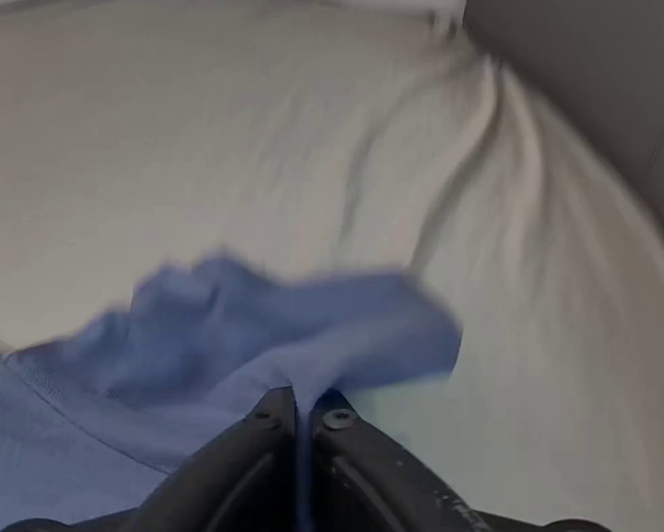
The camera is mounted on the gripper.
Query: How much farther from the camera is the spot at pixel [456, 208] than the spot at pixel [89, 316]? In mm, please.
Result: 139
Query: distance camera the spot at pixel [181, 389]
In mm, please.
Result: 196
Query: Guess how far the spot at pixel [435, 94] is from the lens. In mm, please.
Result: 543
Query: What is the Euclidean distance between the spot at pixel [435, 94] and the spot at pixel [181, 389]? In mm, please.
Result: 542
